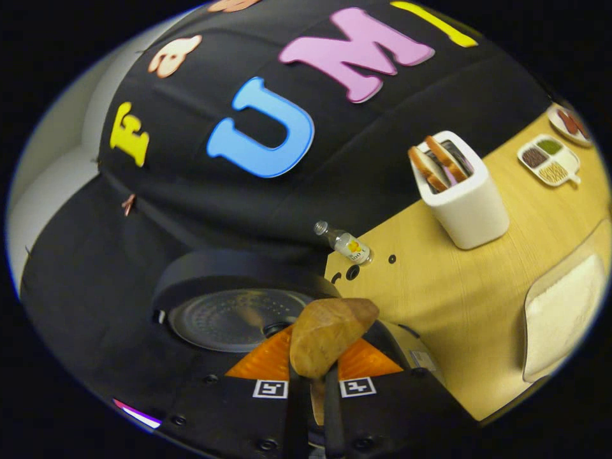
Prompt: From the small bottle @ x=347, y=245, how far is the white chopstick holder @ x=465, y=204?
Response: 366 mm

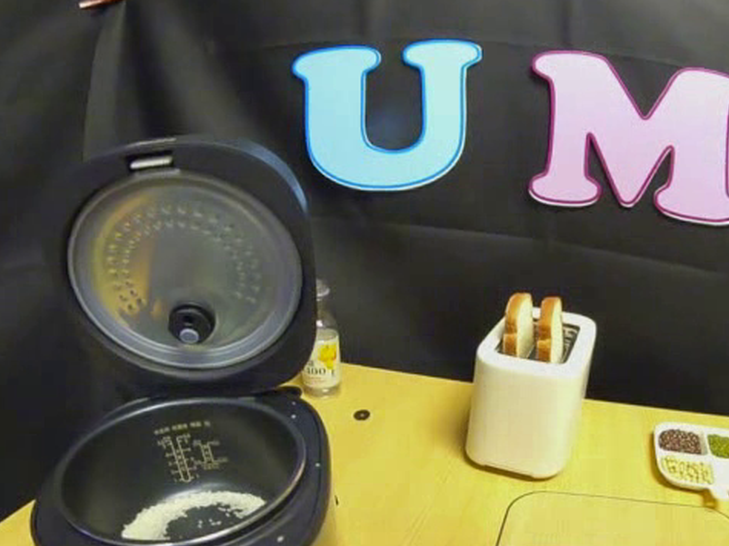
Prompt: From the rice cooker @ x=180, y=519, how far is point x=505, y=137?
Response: 752 mm

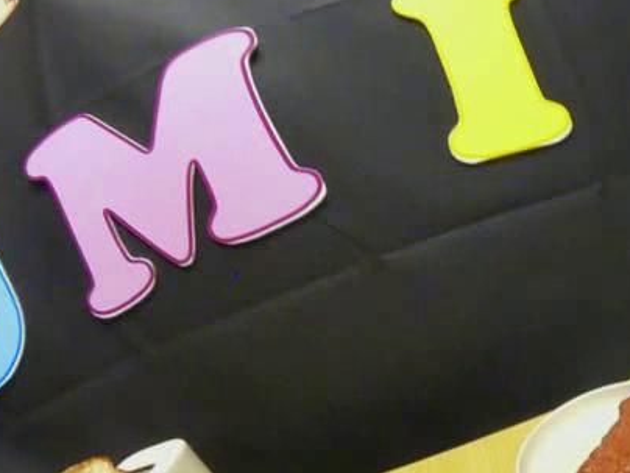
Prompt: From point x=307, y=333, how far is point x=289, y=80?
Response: 356 mm

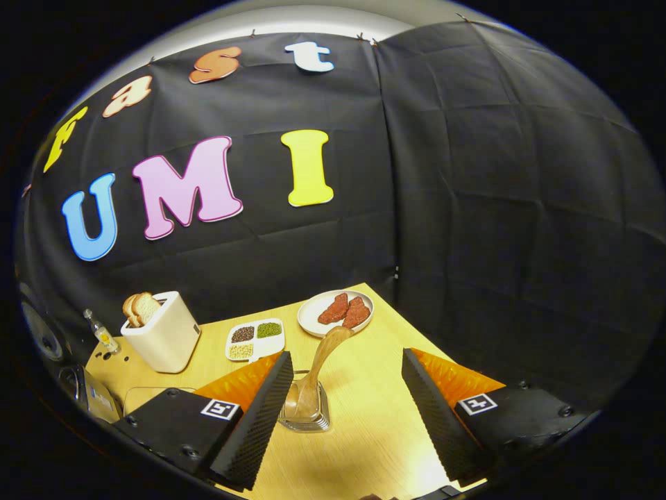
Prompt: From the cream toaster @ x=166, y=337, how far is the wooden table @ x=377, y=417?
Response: 477 mm

